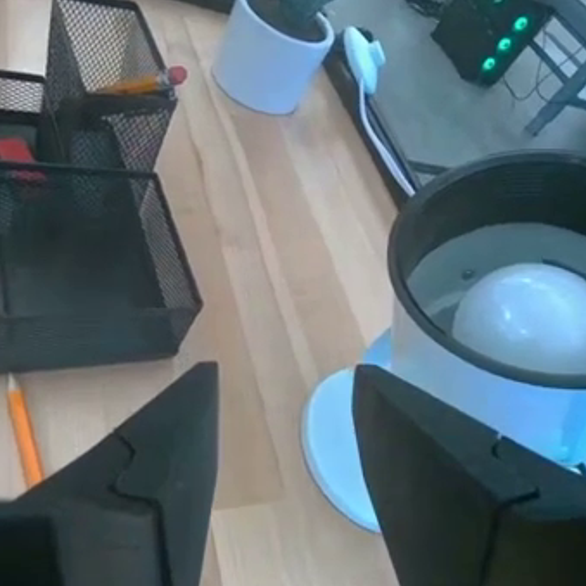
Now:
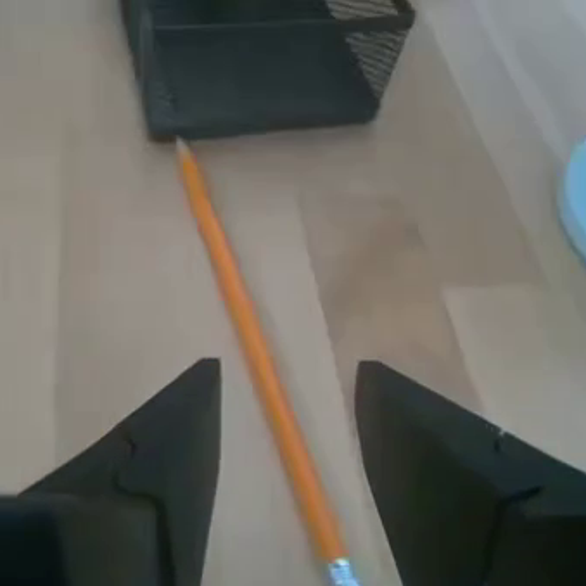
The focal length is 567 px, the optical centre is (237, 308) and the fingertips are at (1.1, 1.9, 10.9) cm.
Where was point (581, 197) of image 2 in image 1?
[316, 431]
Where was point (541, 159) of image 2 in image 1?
[296, 392]
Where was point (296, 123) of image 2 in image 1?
[110, 361]
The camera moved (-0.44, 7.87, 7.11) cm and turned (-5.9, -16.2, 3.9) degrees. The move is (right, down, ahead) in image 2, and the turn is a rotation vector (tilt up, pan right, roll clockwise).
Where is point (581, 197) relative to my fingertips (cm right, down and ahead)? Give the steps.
Match in image 1: (316, 431)
Lens distortion: small
Corrected for the turn = (316, 431) rotated by (5.9, 16.2, -3.9) degrees = (495, 367)
Disparity in y = 367 - 197 = 170 px
Pixels from centre = 367 - 308 = 59 px
Depth = (focal length · move down - pixels from centre · move ahead) / disparity = (567 · 7.87 - 59 · 7.11) / 170 = (4462.29 - 419.49) / 170 = 4042.8 / 170 = 23.8 cm
Right of the camera ≈ 14.6 cm
Down from the camera ≈ -4.7 cm
Offset = (right, down, depth) - fingertips = (14.6, -4.7, 23.8) - (1.1, 1.9, 10.9) = (13.5, -6.6, 12.9) cm
Between the fingers? no
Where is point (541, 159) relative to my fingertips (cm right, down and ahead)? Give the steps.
Match in image 1: (296, 392)
Lens distortion: small
Corrected for the turn = (296, 392) rotated by (5.9, 16.2, -3.9) degrees = (470, 327)
Disparity in y = 327 - 159 = 168 px
Pixels from centre = 327 - 308 = 19 px
Depth = (focal length · move down - pixels from centre · move ahead) / disparity = (567 · 7.87 - 19 · 7.11) / 168 = (4462.29 - 135.09) / 168 = 4327.2 / 168 = 25.8 cm
Right of the camera ≈ 14.1 cm
Down from the camera ≈ -6.8 cm
Offset = (right, down, depth) - fingertips = (14.1, -6.8, 25.8) - (1.1, 1.9, 10.9) = (13.0, -8.7, 14.9) cm
Between the fingers? no
